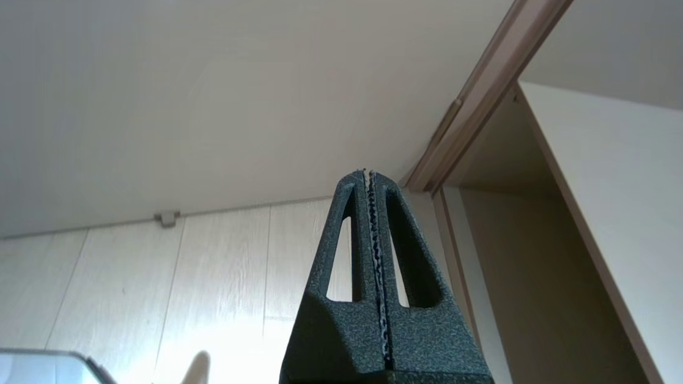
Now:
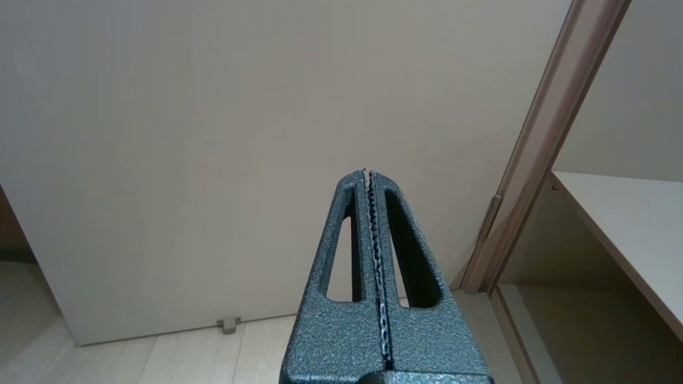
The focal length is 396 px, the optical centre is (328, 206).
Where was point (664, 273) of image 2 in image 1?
[599, 203]
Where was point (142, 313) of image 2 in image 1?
[67, 207]
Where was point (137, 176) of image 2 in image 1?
[33, 56]
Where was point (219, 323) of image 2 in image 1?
[156, 217]
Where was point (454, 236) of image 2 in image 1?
[406, 138]
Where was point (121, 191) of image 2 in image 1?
[15, 73]
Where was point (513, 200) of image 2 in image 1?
[472, 107]
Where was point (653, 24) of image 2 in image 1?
out of view
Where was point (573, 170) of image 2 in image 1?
[539, 82]
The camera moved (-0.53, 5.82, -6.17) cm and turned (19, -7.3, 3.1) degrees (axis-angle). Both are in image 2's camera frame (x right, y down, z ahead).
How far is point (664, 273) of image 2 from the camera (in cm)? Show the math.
In image 1: (599, 203)
Lens distortion: small
With the camera's turn undone = (599, 203) rotated by (-19, 7.3, -3.1) degrees = (701, 327)
Parallax in y = 327 - 273 = 54 px
Pixels from centre = 327 - 206 = 121 px
Depth = (focal length × move down - pixels from centre × move ahead) / parallax = (396 × 5.82 - 121 × (-6.17)) / 54 = (2304.72 - (-746.57)) / 54 = 3051.29 / 54 = 56.5 cm
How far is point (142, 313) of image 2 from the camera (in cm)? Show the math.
In image 1: (67, 207)
Lens distortion: small
With the camera's turn undone = (67, 207) rotated by (-19, 7.3, -3.1) degrees = (125, 351)
Parallax in y = 351 - 313 = 38 px
Pixels from centre = 351 - 206 = 145 px
Depth = (focal length × move down - pixels from centre × move ahead) / parallax = (396 × 5.82 - 145 × (-6.17)) / 38 = (2304.72 - (-894.65)) / 38 = 3199.37 / 38 = 84.2 cm
